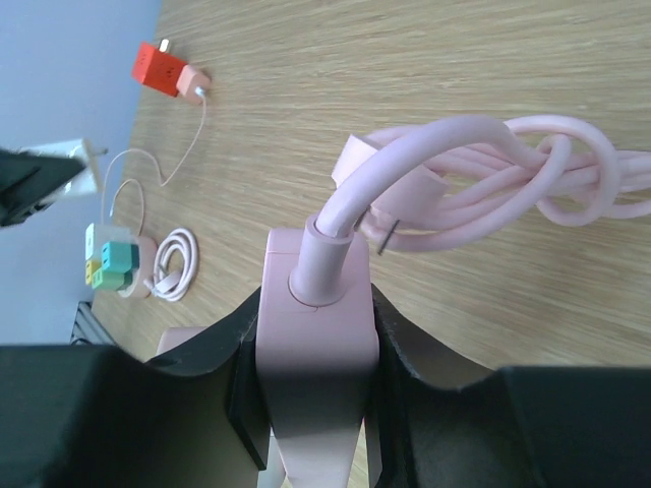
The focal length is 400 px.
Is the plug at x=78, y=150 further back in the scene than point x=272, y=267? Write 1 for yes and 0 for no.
1
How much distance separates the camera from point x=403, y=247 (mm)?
133 mm
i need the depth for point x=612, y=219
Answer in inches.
9 in
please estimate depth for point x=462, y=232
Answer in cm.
13 cm
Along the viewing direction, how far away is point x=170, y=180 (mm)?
626 mm
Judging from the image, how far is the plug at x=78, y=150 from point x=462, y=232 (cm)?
40 cm
